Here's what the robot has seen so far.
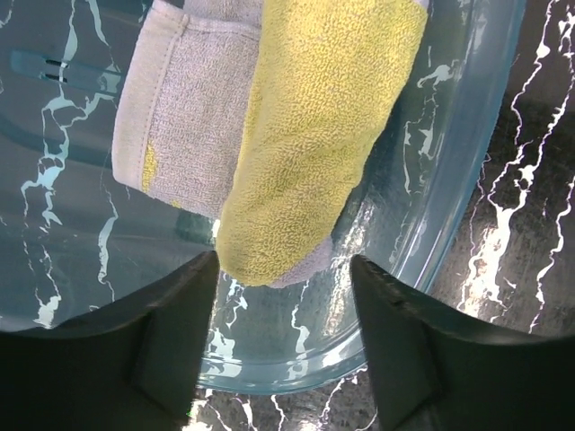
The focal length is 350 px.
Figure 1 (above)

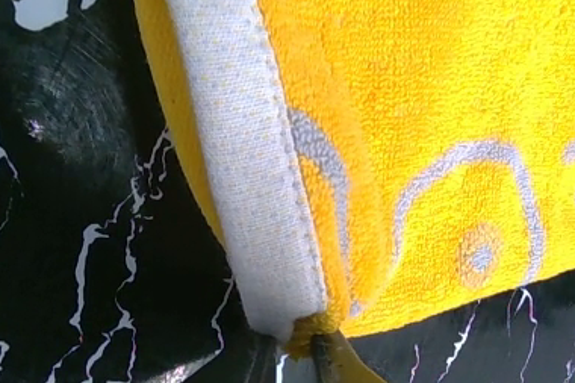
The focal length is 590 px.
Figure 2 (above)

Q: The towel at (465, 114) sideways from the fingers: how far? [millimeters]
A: Right by 48mm.
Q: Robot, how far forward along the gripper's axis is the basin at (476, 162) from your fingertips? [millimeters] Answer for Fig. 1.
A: 83mm.
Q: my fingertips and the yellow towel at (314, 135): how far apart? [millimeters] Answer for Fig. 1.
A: 55mm.
